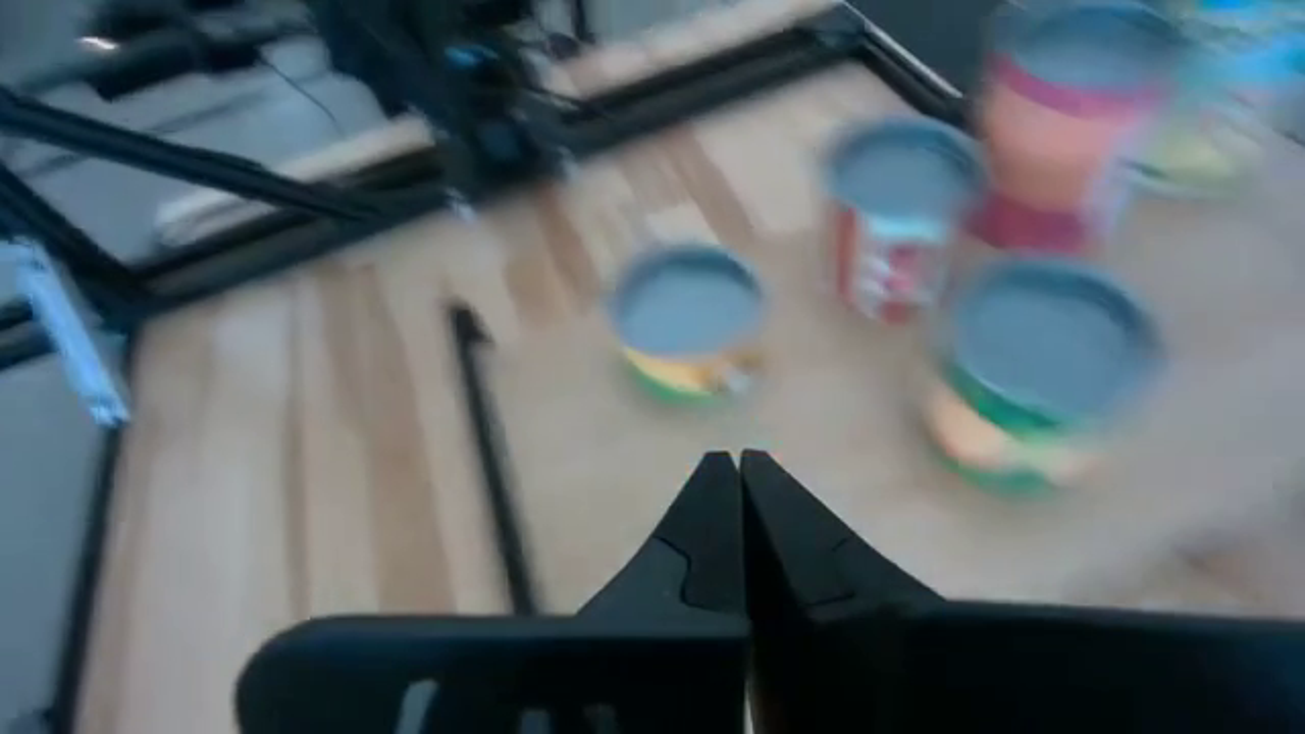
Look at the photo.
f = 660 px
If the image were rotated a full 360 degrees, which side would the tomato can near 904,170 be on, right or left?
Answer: right
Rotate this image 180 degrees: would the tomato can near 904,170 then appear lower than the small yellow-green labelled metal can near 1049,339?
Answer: yes
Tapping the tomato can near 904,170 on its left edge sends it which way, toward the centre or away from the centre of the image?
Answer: away from the centre
